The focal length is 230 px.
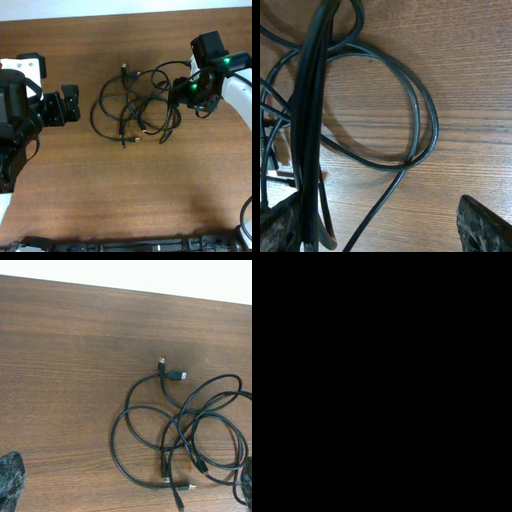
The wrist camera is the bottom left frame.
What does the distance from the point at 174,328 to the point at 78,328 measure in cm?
22.4

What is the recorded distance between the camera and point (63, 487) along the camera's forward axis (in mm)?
370

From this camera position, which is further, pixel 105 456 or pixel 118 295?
pixel 118 295

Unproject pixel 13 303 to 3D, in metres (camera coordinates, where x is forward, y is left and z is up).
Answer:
(0.495, 0.239, 0.177)

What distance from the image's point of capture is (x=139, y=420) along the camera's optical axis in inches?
17.25

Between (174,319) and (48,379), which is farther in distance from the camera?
(174,319)

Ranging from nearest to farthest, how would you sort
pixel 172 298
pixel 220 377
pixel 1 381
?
pixel 1 381 < pixel 220 377 < pixel 172 298

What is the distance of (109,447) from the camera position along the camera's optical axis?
1.339ft

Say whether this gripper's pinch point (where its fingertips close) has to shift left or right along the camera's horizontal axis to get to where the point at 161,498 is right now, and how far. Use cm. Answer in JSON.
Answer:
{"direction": "right", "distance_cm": 5.9}

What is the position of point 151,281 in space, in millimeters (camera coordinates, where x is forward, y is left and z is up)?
(555, -63, 256)

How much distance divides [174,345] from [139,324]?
0.09 meters

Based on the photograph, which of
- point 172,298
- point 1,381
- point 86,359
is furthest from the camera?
point 172,298

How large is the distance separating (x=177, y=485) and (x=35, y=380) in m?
0.32

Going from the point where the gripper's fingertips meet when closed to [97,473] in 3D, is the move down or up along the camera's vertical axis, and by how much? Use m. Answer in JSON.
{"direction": "down", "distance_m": 0.114}

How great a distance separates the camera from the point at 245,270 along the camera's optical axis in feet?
1.75

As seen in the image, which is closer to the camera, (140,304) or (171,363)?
(171,363)

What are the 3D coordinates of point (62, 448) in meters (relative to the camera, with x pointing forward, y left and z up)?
(0.394, 0.109, -0.107)

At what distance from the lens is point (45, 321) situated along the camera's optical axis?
491mm

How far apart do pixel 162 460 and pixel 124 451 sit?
72 millimetres

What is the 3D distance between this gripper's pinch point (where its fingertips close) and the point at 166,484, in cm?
34.2

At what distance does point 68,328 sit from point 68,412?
18.8 cm

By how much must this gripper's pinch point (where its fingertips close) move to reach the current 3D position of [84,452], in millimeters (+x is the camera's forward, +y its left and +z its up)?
(302, 76, -81)

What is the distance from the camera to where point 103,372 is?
0.47 meters

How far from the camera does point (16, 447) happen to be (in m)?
0.38

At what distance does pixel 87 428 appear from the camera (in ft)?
1.36

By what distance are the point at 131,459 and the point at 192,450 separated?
0.392ft

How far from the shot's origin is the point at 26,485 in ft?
1.19
